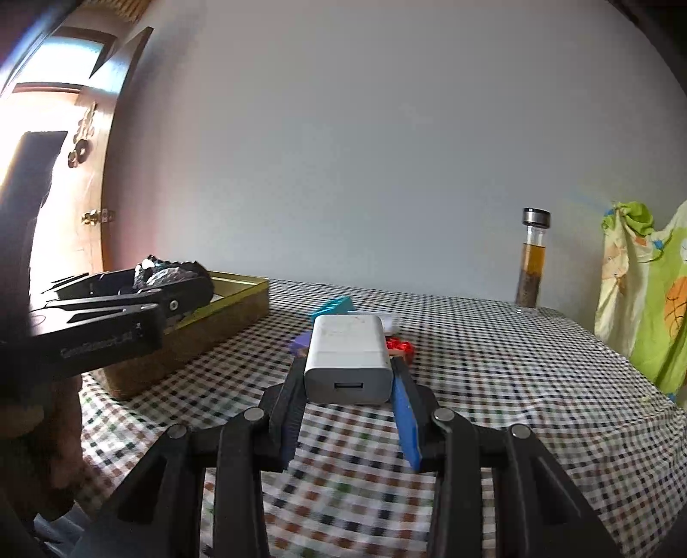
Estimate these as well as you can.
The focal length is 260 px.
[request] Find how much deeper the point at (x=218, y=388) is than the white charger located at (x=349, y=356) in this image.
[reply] 9.4cm.
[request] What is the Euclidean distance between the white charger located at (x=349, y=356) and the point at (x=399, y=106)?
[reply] 58.6cm.
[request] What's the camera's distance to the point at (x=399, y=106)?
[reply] 46.9cm.
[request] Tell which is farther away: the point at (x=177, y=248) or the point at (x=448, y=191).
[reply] The point at (x=177, y=248).
